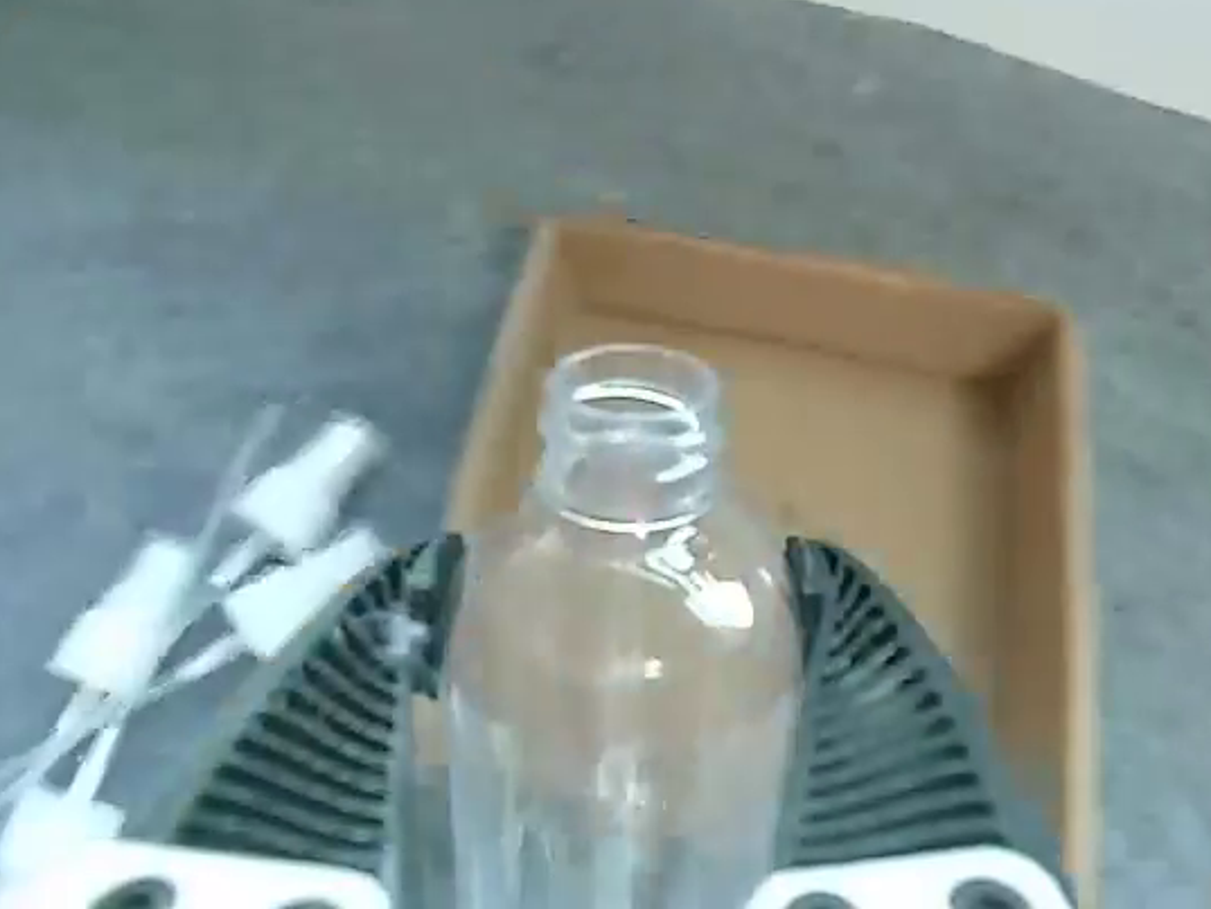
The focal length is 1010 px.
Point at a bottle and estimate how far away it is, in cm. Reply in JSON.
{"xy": [623, 659], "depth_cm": 10.4}
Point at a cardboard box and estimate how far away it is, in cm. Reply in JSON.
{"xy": [905, 411], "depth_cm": 31.0}
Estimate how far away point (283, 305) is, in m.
0.33
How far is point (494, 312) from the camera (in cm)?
32.7
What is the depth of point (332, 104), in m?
0.37
